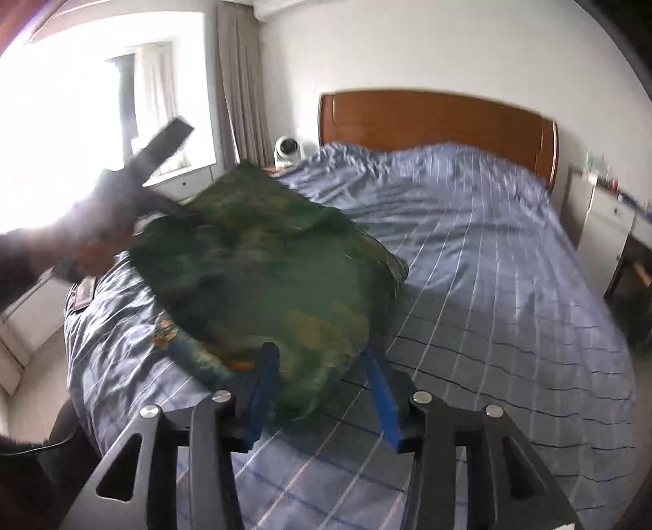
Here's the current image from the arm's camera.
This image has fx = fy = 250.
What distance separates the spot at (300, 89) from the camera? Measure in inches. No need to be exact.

It's 66in away.

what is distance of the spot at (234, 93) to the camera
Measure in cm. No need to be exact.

I'd say 163cm.

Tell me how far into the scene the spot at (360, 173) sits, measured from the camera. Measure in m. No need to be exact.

That's 1.21m.

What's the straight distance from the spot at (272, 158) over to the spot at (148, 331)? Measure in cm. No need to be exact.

Around 227cm, point to point.

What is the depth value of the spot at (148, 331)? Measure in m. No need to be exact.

0.36m or so.

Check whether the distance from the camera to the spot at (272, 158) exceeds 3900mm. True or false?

False

